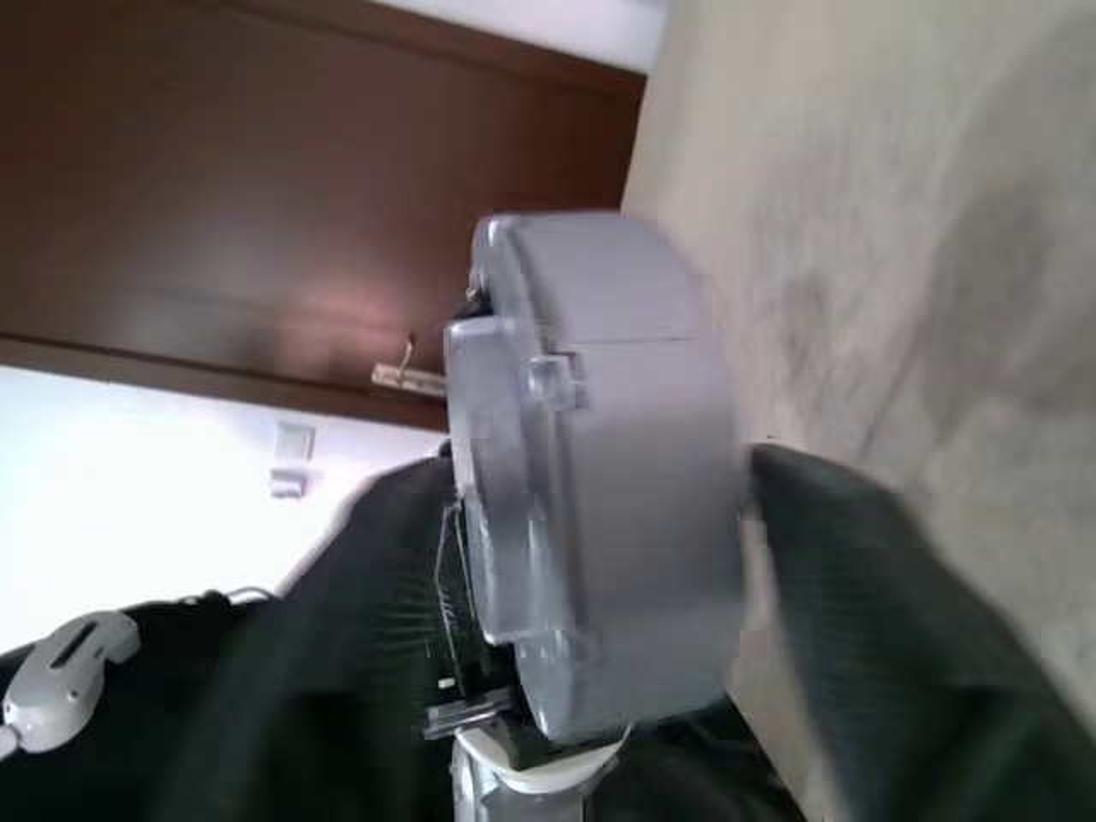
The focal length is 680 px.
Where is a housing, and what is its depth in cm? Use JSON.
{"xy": [601, 480], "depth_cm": 9.1}
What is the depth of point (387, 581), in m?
0.073
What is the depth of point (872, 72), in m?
0.287
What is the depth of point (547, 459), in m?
0.092
